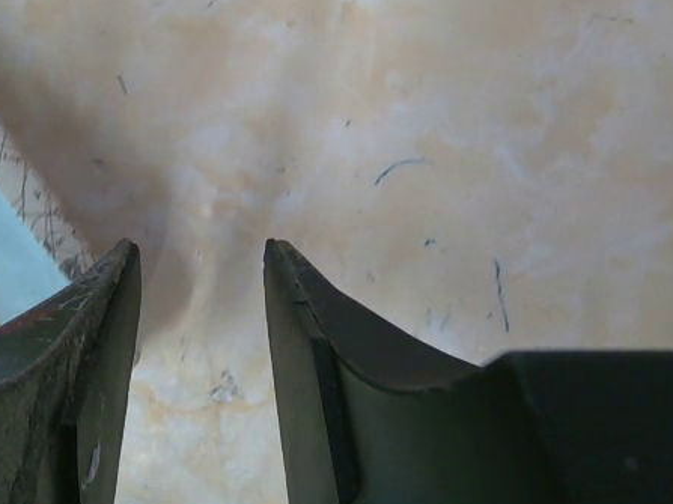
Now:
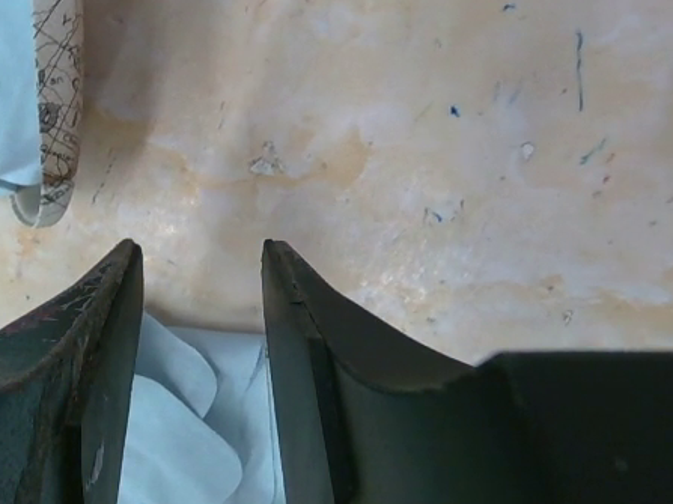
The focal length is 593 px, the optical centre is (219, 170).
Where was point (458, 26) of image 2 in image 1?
[386, 261]
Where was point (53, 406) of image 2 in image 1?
on the gripper
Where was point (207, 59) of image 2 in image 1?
[165, 298]
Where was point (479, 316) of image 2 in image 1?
out of view
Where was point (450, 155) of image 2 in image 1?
hidden
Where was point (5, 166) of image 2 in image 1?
out of view
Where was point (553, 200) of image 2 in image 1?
hidden
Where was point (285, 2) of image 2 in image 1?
[231, 245]
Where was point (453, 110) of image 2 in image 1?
hidden
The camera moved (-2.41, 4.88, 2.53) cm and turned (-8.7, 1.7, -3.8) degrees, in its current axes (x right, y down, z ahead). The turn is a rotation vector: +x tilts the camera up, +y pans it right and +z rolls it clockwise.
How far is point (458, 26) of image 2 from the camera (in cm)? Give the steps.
Match in image 1: (386, 261)
Lens distortion: small
Without the rotation = (386, 261) rotated by (8.7, -1.7, 3.8) degrees = (362, 180)
Shift in y = 180 - 26 = 154 px
Pixels from centre = 180 - 170 = 10 px
Depth = (focal length * move down - pixels from centre * move ahead) / shift = (593 * 4.88 - 10 * 2.53) / 154 = (2893.84 - 25.3) / 154 = 2868.54 / 154 = 18.6 cm
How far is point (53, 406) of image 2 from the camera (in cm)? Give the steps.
Match in image 1: it moves with the camera, so can't triangulate
Depth by eye ~ 6.2 cm
